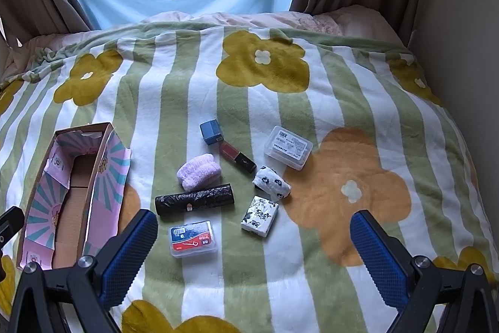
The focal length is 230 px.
Between the pink cloth near x=199, y=171 and the cardboard box near x=74, y=202, what's the distance? -> approximately 0.299 metres
Edge to edge, how wide is the pink cloth near x=199, y=171? -> approximately 0.077 metres
Which is nearest the camera out of the flowered blanket near x=292, y=302 and the pink cloth near x=199, y=171? -> the flowered blanket
